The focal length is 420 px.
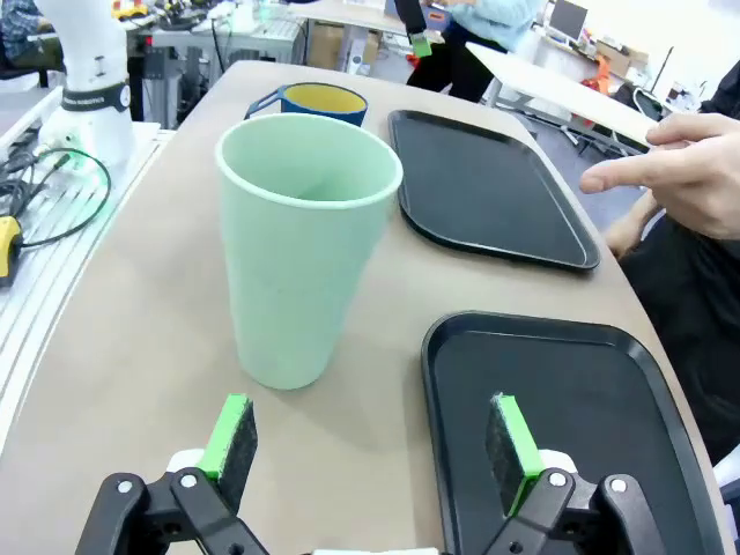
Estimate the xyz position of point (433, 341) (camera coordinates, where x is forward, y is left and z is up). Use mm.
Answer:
(323, -48, -42)

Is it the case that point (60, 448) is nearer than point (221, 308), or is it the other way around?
point (60, 448)

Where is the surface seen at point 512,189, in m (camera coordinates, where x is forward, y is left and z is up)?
(0.559, -0.200, 0.139)

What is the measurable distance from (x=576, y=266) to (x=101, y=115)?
0.721m

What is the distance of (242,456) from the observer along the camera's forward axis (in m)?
0.112

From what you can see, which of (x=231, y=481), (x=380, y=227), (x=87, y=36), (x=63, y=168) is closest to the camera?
(x=231, y=481)

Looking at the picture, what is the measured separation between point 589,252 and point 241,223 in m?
0.457

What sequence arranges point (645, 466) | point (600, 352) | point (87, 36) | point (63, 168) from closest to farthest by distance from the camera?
point (645, 466)
point (600, 352)
point (87, 36)
point (63, 168)

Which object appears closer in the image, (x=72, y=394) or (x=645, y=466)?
(x=72, y=394)

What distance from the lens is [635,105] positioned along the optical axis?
2.586 metres

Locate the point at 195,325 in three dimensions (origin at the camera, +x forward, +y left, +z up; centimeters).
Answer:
(29.7, 13.2, -2.9)

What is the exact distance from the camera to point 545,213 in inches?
21.04

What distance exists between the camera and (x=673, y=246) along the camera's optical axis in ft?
1.640

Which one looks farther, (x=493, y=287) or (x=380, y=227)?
(x=493, y=287)

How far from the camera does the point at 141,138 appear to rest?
2.219 feet

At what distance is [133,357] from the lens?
0.265 m

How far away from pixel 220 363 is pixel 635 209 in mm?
748

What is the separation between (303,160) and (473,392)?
20.7cm

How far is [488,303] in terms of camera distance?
38.6 centimetres

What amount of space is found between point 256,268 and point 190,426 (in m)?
0.128

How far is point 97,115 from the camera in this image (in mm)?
531

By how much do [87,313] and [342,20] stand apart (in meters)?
1.482

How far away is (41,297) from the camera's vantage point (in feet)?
1.369
